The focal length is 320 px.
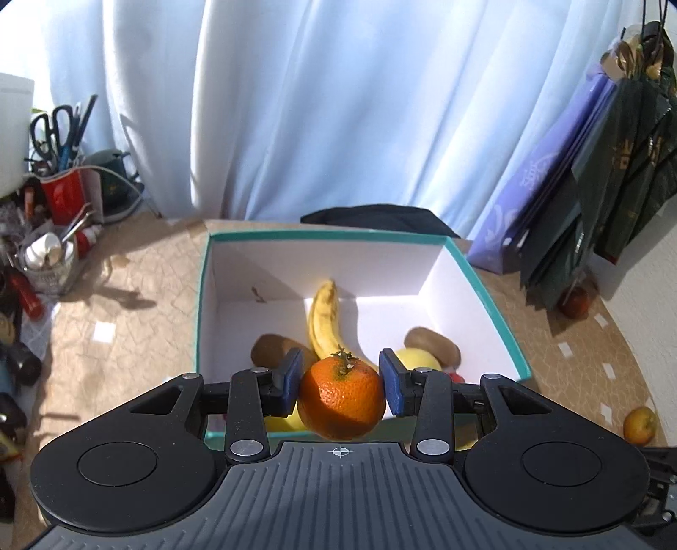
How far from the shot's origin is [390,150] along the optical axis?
56.5 cm

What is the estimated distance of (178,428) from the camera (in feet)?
0.21

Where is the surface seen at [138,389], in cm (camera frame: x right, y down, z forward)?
(-21.2, 11.7, 27.3)

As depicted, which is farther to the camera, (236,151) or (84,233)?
(236,151)

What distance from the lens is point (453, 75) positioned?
44.9cm

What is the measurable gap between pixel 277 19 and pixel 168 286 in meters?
0.41

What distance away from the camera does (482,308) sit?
32.4cm

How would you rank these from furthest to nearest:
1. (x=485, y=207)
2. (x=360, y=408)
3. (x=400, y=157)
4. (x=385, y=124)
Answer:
(x=485, y=207) → (x=400, y=157) → (x=385, y=124) → (x=360, y=408)

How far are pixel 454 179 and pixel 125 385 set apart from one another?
666mm

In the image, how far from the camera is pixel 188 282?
0.39 metres

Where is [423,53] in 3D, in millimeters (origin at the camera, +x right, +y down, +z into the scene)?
(143, -381, 420)

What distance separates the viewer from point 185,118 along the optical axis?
41.0cm

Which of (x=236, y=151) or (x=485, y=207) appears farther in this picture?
(x=485, y=207)

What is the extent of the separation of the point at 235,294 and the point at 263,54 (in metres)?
0.36

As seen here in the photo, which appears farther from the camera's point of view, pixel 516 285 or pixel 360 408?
pixel 516 285

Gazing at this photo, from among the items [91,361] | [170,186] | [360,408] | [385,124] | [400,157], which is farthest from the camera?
[400,157]

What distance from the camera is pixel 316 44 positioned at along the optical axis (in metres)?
0.38

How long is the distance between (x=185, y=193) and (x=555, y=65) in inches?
29.22

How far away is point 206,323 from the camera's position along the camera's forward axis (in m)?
0.27

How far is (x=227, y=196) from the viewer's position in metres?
0.57

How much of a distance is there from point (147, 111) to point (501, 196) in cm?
57.9

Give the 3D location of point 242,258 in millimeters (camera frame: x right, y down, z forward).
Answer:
(-106, -23, 337)

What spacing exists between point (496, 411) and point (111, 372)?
1.199 ft
